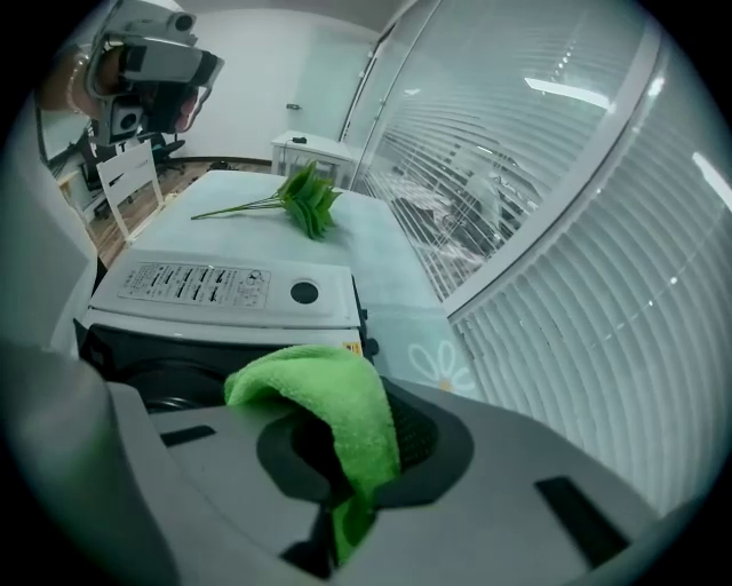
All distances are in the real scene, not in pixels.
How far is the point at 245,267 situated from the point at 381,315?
0.634ft

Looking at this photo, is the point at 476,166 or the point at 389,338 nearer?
the point at 389,338

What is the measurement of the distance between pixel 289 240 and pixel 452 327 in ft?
1.133

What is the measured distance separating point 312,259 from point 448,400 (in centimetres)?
27.3

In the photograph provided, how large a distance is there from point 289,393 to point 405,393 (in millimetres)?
59

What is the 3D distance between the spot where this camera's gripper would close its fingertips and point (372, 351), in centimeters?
3.8

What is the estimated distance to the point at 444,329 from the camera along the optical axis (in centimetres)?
30.1

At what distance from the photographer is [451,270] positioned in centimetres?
33.7

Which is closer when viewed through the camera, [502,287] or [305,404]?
[305,404]

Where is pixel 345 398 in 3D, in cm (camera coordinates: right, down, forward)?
(-1.1, 4.9, 7.3)

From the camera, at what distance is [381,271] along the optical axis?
32.8cm

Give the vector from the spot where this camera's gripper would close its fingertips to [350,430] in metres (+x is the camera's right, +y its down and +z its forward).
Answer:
(-0.001, 0.009, -0.041)

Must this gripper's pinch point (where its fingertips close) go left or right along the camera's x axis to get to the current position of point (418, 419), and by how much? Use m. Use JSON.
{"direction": "right", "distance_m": 0.029}

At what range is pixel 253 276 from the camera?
0.128 meters

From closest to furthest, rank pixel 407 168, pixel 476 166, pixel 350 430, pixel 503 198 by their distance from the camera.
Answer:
1. pixel 350 430
2. pixel 503 198
3. pixel 476 166
4. pixel 407 168

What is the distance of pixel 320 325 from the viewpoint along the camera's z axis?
12.9 centimetres

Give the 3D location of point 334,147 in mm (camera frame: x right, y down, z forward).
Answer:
(-301, -1274, 1222)

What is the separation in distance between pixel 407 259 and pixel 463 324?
18.8 centimetres

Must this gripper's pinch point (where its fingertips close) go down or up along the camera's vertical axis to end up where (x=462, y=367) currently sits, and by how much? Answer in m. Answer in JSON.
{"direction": "down", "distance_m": 0.073}

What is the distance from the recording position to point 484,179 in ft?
0.870

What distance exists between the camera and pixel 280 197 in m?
0.291

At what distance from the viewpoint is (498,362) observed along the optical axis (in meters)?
0.241

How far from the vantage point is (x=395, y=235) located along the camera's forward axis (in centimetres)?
44.2

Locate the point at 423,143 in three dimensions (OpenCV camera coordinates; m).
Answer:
(0.180, -0.496, 0.451)

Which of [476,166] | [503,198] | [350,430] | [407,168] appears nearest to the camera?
[350,430]

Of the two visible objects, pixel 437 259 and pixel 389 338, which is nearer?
pixel 389 338

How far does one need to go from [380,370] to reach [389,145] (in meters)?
0.965
